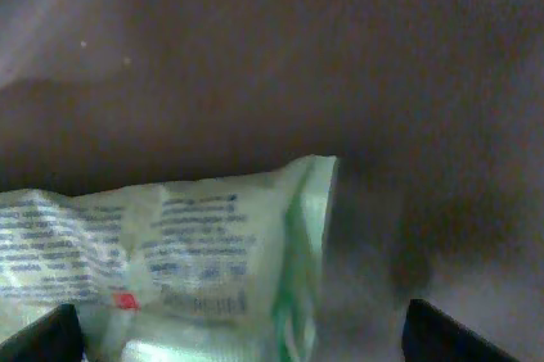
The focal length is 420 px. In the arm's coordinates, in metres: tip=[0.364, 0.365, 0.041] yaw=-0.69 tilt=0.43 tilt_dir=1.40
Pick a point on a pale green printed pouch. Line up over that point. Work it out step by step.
Pale green printed pouch: pixel (183, 259)
Where the gripper would land: (241, 325)
Offset right in the picture ≈ -0.010 m
Offset up in the picture ≈ 0.017 m
Picture right, in the arm's axes = (cos(yaw), sin(yaw)) = (cos(-0.69), sin(-0.69)) = (0.771, -0.637)
Picture up, in the arm's axes = (-sin(yaw), cos(yaw)) = (0.637, 0.771)
Move = offset right * picture right + offset up * picture up = -0.010 * (0.771, -0.637) + 0.017 * (0.637, 0.771) = (0.003, 0.019) m
Target = tip + move = (0.364, 0.365) + (0.003, 0.019) = (0.367, 0.384) m
Length of the move = sqrt(0.003^2 + 0.019^2) = 0.019 m
Lined up to begin with (within 0.02 m)? 0.019 < 0.02, so yes
